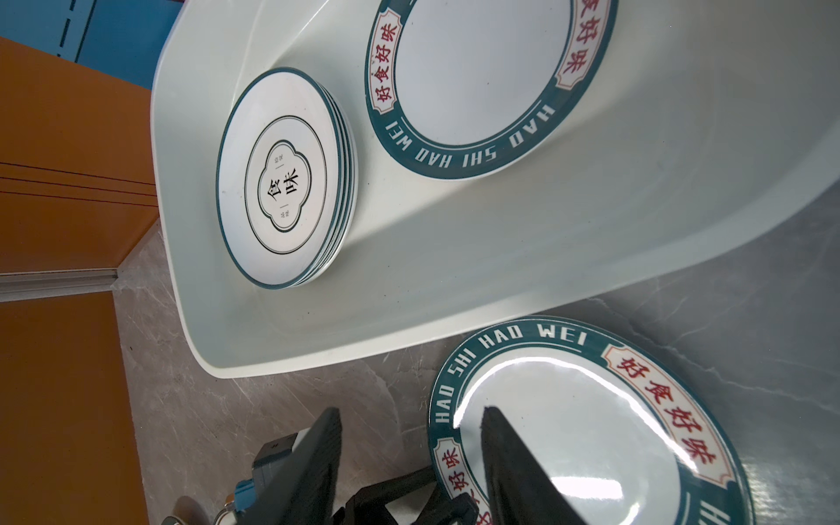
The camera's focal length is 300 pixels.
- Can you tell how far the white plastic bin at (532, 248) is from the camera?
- 20.7 cm
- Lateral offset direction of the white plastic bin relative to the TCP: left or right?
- Right
